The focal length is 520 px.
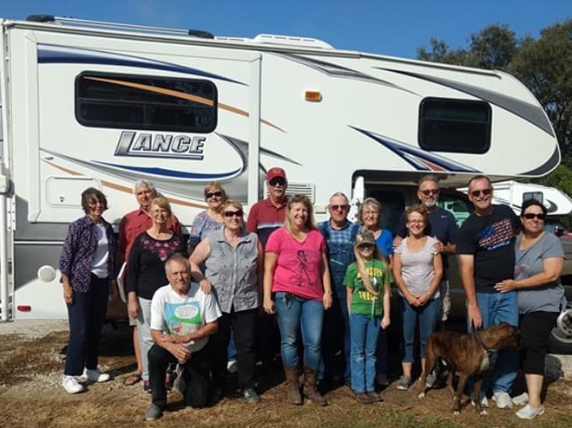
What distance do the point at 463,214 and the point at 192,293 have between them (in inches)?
130

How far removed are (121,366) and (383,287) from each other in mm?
2757

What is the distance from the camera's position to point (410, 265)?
13.8ft

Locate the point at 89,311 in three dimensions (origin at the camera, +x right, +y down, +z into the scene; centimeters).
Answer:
(-165, 82, 438)

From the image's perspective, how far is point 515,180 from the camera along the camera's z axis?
6224 millimetres

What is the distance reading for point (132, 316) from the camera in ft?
13.7

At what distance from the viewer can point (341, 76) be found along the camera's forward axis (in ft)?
17.3

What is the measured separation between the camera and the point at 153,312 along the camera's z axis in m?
3.87

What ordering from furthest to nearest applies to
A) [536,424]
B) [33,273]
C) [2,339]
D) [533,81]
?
[533,81] > [2,339] > [33,273] > [536,424]

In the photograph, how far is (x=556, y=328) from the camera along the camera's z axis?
5.75 meters

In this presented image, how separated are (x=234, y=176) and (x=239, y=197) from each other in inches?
8.5

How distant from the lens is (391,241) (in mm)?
4326

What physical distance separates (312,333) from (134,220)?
6.11ft

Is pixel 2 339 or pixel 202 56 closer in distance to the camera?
pixel 202 56

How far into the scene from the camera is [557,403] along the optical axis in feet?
14.3

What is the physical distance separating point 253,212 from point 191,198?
78 centimetres

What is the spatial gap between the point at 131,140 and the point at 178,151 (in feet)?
1.43

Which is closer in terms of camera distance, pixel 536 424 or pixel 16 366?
pixel 536 424

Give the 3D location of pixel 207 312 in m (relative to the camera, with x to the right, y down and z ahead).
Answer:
(-0.59, 0.74, 3.91)

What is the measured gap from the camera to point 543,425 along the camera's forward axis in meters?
3.85

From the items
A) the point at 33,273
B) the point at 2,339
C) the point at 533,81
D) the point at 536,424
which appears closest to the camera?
the point at 536,424

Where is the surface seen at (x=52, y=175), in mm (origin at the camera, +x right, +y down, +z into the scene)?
(-2123, -351, 4744)

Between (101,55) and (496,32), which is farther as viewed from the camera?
(496,32)
